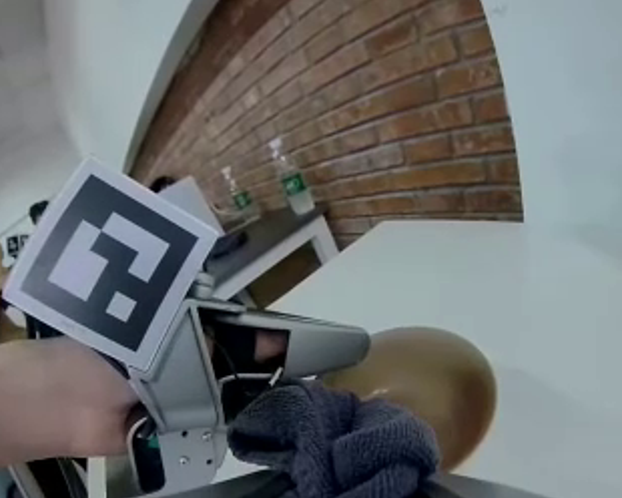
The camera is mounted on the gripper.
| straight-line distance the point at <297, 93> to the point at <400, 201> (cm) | 38.8 |
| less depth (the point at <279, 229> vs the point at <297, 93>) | point at <297, 93> |
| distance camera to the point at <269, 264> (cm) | 82.8 |
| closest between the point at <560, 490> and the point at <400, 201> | point at <560, 490> |
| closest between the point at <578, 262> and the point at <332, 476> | point at <332, 476> |
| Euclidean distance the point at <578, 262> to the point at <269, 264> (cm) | 70.1 |
